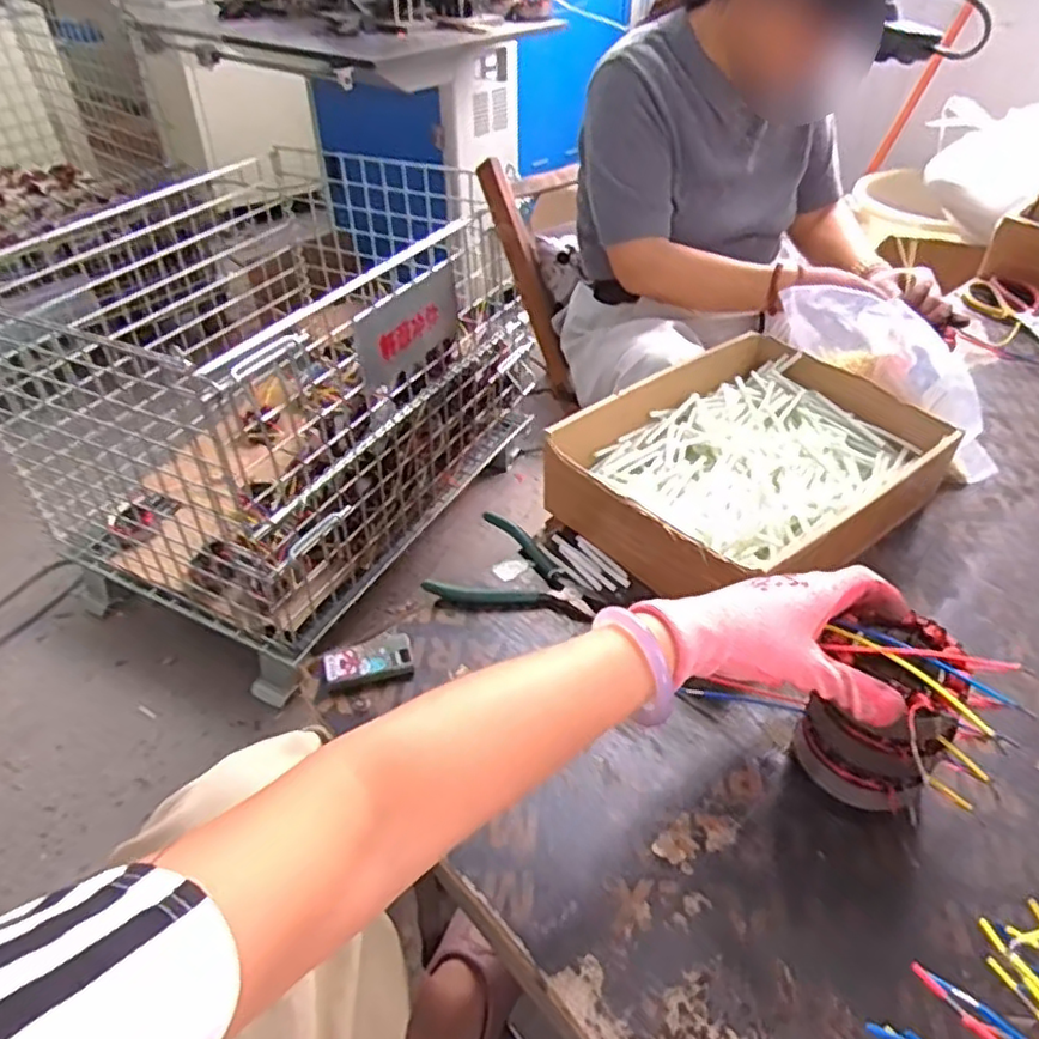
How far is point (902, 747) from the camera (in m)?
0.455
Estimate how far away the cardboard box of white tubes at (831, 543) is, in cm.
72.5
